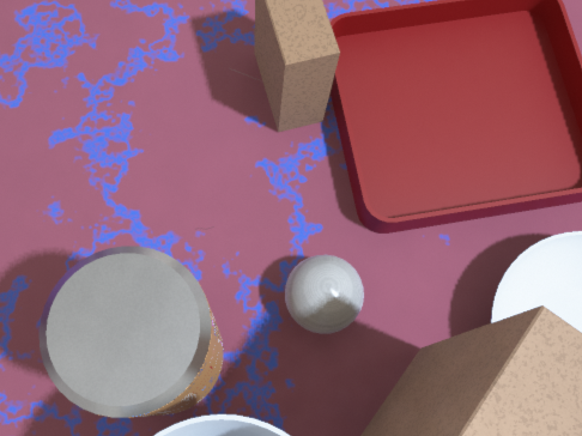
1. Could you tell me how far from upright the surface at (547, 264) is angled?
Roughly 52°
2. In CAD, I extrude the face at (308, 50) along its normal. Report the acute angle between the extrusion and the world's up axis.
Roughly 1°
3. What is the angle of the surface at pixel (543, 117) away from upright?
Roughly 90°
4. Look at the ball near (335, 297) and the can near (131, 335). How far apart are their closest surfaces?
Roughly 4.0 cm
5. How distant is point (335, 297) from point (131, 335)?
Roughly 12.3 cm
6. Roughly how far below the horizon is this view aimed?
Roughly 72°
